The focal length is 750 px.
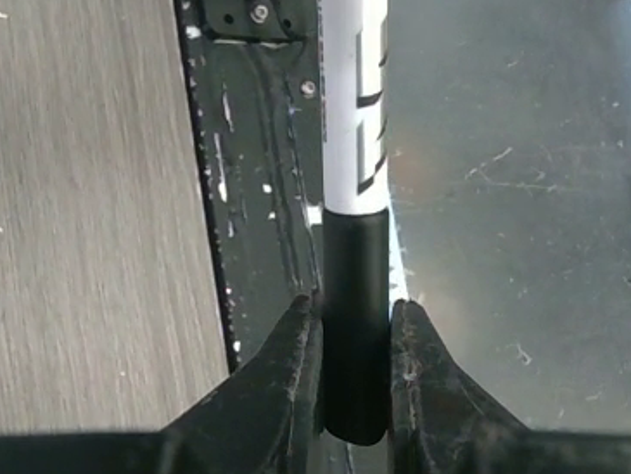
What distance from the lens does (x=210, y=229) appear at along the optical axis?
433 millimetres

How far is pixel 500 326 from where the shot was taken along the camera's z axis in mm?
530

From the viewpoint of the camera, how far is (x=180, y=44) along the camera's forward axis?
17.55 inches

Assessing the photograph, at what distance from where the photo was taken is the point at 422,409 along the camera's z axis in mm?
89

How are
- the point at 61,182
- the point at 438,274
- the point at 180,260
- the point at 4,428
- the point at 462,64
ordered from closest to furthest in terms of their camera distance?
the point at 4,428 < the point at 61,182 < the point at 180,260 < the point at 438,274 < the point at 462,64

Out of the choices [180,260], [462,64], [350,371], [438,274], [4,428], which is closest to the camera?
[350,371]

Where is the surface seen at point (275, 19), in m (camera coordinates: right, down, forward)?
(-0.024, -0.136, 0.469)

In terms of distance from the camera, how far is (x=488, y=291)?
529mm

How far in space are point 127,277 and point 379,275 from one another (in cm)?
30.3

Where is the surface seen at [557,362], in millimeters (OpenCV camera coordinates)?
(183, 94, 553)

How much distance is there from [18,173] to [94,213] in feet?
0.136

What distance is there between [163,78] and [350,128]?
34.3cm

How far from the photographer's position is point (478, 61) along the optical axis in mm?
571

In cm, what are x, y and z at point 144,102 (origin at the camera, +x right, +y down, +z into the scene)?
(-9.5, -7.5, 42.3)

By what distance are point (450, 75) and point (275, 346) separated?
0.470m

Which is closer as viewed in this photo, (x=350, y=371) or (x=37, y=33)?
(x=350, y=371)

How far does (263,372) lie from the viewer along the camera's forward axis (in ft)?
0.339

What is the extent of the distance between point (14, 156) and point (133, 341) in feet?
0.363

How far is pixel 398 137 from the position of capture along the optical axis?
1.686 feet

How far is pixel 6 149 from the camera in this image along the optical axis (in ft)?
1.250

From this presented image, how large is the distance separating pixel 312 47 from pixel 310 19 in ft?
0.063

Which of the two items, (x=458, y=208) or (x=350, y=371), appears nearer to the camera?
(x=350, y=371)
